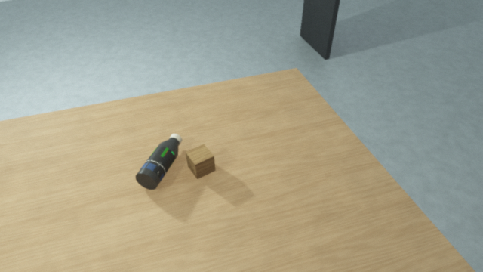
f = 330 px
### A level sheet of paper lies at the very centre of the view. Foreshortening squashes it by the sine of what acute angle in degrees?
roughly 42 degrees

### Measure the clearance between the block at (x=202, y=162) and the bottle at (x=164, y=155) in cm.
roughly 2.8 cm

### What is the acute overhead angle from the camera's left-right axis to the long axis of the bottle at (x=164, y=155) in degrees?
roughly 72 degrees

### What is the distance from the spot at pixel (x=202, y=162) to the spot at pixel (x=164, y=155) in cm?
roughly 8.9 cm

